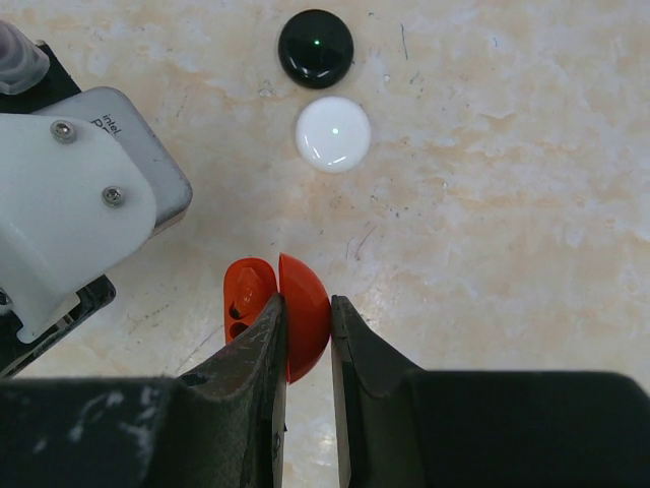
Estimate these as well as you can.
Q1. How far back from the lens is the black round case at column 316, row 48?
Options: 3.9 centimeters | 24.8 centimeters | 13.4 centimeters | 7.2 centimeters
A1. 24.8 centimeters

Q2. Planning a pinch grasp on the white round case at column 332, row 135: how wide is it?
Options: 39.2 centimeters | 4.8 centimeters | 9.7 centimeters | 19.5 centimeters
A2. 4.8 centimeters

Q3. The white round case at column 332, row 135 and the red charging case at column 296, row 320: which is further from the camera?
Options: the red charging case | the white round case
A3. the white round case

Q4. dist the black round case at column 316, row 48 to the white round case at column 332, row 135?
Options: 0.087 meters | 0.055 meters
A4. 0.055 meters

